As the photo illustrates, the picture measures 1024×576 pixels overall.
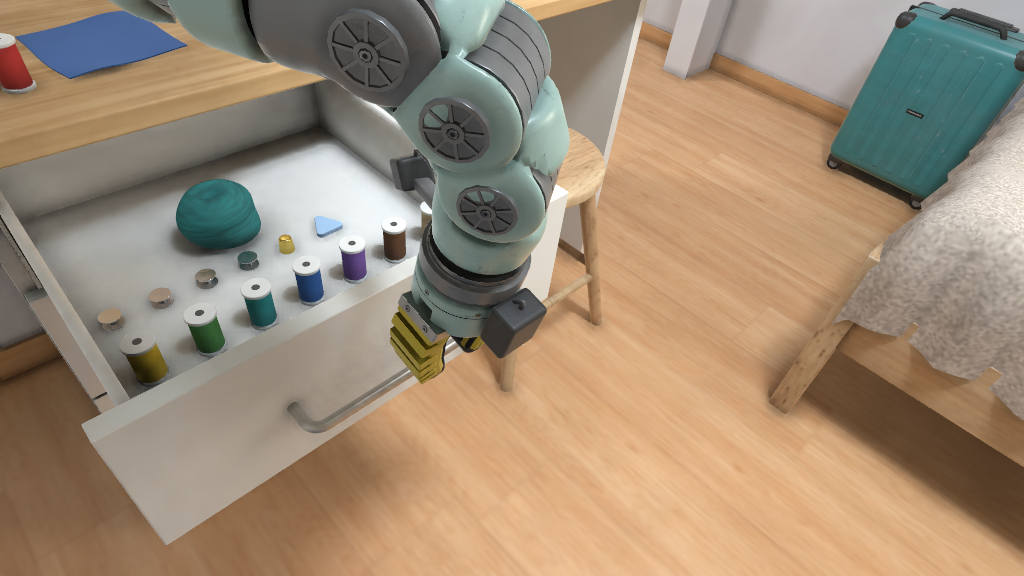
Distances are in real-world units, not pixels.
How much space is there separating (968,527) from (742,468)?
0.439 m

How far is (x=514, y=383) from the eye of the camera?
131.0cm

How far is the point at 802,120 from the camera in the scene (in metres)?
2.369

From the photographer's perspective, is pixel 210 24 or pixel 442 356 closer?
pixel 210 24

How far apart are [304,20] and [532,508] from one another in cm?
101.7

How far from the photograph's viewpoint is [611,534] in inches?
42.88

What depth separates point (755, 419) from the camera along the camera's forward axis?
1.306m

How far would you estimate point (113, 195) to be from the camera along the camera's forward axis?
2.401 feet

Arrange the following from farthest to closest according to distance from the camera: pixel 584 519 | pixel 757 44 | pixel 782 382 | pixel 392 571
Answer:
pixel 757 44 > pixel 782 382 > pixel 584 519 > pixel 392 571

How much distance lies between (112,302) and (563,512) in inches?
32.04

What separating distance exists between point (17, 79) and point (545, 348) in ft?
3.419

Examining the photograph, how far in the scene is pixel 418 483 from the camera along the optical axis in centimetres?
112.2

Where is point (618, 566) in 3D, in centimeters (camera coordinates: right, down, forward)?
(18.6, 48.8, 104.9)

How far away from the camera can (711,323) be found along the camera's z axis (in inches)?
59.21

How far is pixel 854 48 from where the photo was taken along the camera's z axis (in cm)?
221.4

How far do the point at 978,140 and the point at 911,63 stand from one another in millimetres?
303

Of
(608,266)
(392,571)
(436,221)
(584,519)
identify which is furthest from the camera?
(608,266)

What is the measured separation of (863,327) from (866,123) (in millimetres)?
1144

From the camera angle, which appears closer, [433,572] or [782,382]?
[433,572]

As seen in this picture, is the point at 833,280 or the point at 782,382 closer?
the point at 782,382

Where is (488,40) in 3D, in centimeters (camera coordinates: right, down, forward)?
(-1.0, -10.7, 25.8)

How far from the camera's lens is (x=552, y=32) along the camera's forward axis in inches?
52.75

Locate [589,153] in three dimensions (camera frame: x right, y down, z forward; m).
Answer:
(0.151, -0.262, 1.167)
